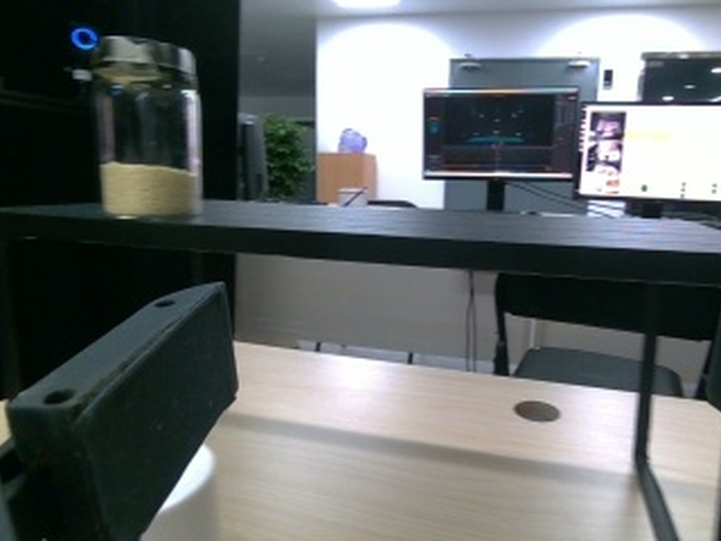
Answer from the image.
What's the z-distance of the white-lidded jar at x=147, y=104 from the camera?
It's about 28.9 cm away.
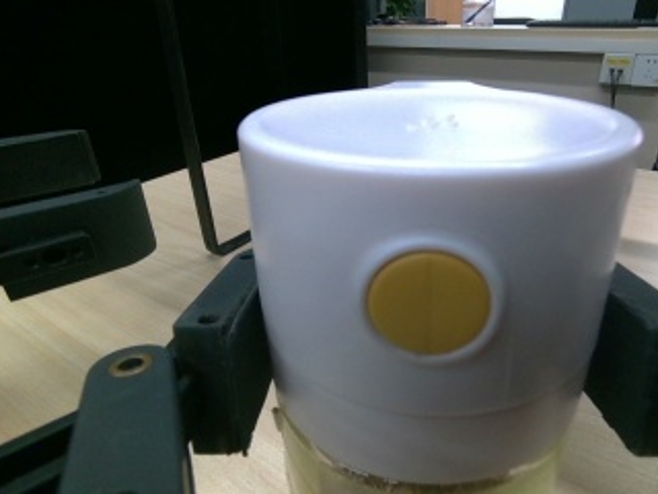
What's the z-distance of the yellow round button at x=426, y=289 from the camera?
It's about 5.5 cm away.
